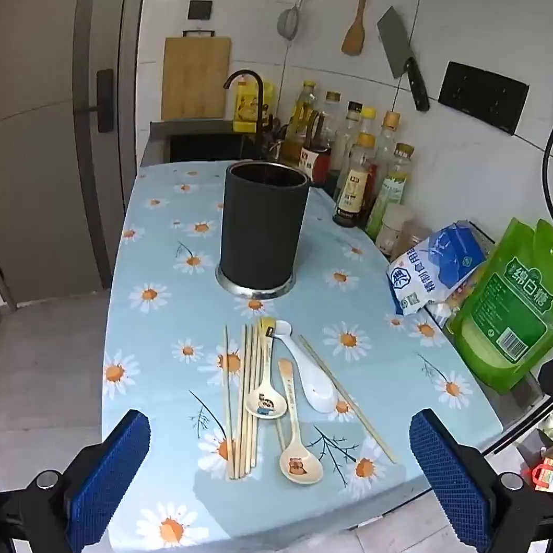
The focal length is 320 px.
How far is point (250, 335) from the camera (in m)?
0.395
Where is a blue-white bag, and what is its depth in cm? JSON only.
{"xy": [436, 270], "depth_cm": 46.1}
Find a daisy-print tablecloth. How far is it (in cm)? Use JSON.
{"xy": [156, 340], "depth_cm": 36.7}
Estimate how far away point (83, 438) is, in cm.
105.8
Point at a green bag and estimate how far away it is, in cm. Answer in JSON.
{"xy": [519, 309], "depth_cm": 34.0}
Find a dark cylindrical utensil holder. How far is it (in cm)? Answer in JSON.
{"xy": [263, 228], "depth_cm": 37.7}
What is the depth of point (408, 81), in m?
0.477
